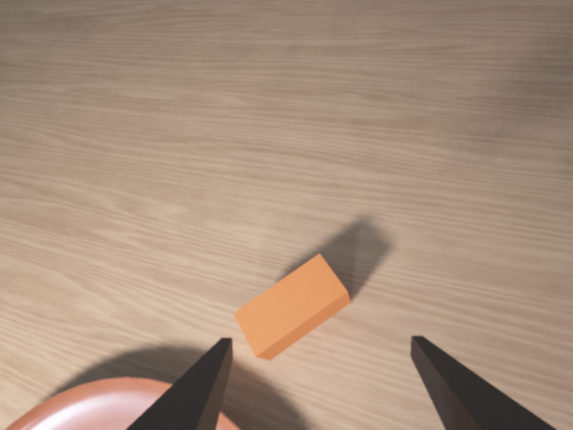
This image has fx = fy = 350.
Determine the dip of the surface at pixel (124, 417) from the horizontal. approx. 16°
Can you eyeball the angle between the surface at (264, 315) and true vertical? approx. 90°
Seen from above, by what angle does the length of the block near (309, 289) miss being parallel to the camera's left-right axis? approx. 32°
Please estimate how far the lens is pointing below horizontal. approx. 61°
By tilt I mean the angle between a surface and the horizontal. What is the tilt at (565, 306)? approx. 0°
